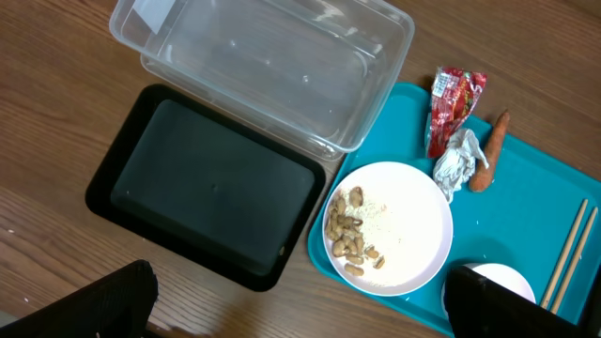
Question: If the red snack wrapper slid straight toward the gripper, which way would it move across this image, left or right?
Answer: left

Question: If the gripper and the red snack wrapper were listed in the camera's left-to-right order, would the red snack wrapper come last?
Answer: yes

